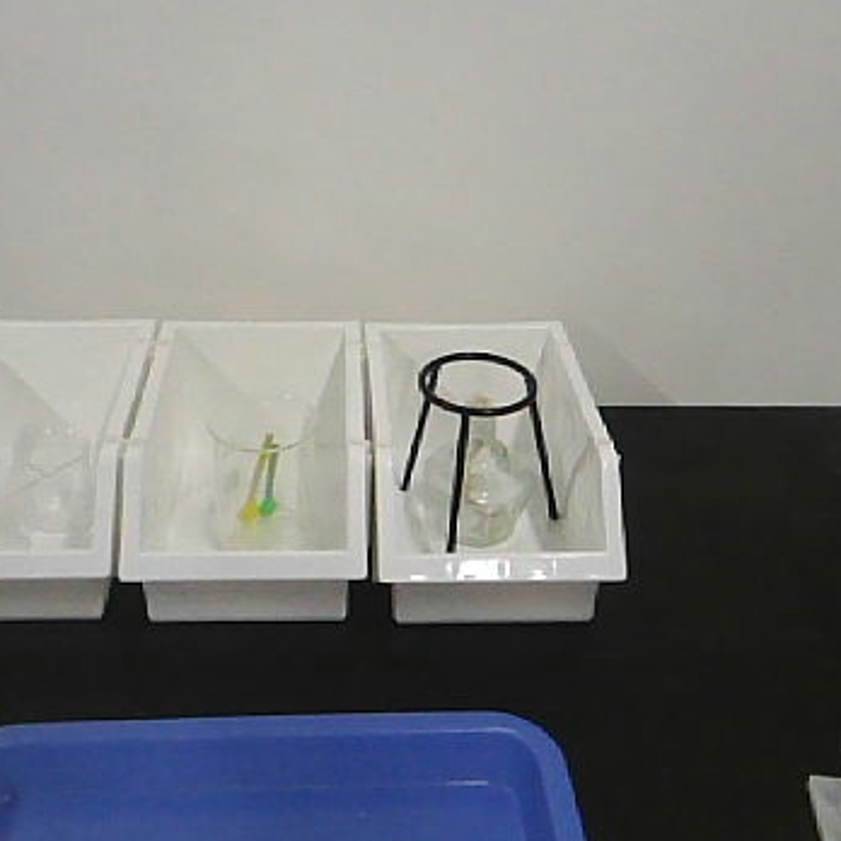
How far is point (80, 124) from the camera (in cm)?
91.3
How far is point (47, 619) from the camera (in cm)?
77.9
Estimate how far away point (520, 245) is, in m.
0.96
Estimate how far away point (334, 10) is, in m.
0.88
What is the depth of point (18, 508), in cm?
85.8
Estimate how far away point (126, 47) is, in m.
0.89
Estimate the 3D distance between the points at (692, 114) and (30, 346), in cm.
54.3
